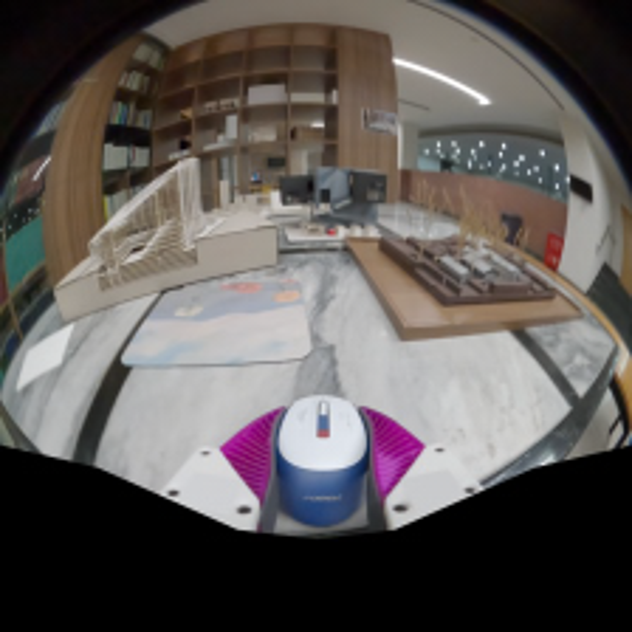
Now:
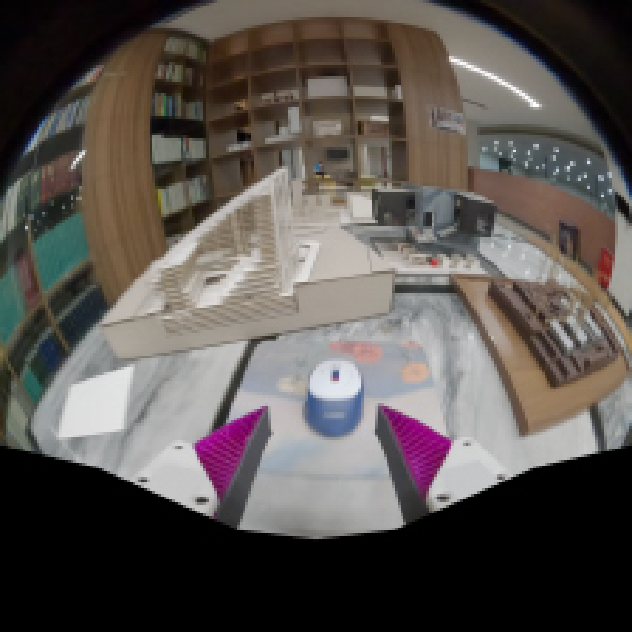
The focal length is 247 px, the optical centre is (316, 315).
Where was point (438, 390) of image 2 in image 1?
[307, 306]
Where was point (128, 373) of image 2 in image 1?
[70, 328]
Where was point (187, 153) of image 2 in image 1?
[133, 162]
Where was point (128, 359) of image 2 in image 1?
[71, 319]
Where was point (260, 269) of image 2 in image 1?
[170, 229]
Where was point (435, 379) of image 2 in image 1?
[306, 300]
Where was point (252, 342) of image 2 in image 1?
[162, 293]
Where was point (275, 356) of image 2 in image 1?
[177, 298]
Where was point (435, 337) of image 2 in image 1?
[315, 276]
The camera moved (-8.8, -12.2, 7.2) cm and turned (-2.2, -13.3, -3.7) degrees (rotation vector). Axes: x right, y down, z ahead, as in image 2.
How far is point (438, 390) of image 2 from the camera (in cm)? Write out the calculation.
In image 1: (307, 306)
Lens distortion: too large to triangulate
Depth ≈ 28.4 cm
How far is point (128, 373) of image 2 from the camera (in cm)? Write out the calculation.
In image 1: (70, 328)
Lens distortion: too large to triangulate
Depth ≈ 33.6 cm
